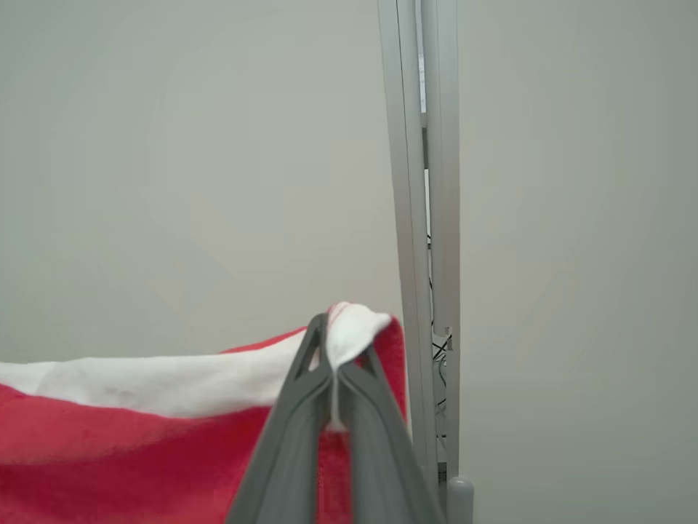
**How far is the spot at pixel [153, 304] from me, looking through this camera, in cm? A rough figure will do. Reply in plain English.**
Roughly 54 centimetres from the viewpoint.

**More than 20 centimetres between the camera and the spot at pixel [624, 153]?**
yes

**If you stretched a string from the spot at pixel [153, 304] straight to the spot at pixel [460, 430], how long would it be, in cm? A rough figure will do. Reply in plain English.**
It comes to 48 centimetres.

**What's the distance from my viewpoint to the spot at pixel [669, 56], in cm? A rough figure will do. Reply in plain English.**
That's 31 centimetres.

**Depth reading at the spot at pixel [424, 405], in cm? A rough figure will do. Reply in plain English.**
It's roughly 49 centimetres from the lens.

